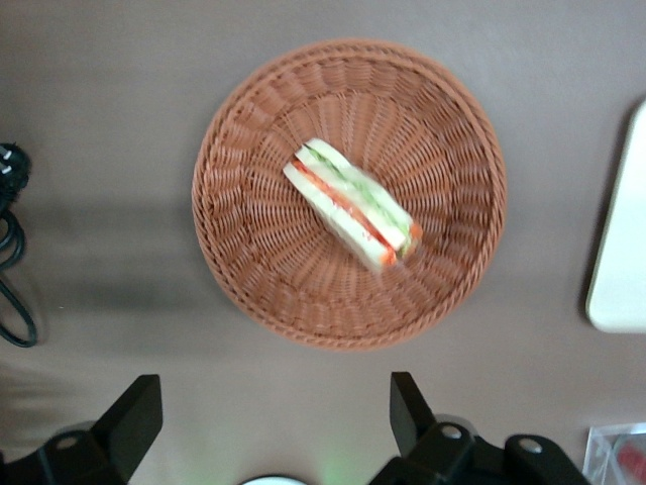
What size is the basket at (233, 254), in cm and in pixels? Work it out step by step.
Physical span ≈ 29.1 cm
Edges: (192, 195), (506, 195)
Span in pixels = 506 - 192 = 314 px
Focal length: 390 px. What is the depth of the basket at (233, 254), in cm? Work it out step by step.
Depth = focal length · physical span / span in pixels = 390 · 29.1 / 314 = 36.1 cm
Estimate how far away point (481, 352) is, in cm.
47.8
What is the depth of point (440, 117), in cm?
36.7
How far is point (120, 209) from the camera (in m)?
0.415
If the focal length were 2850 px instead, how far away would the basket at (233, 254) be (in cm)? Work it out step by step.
Depth = focal length · physical span / span in pixels = 2850 · 29.1 / 314 = 264.1 cm
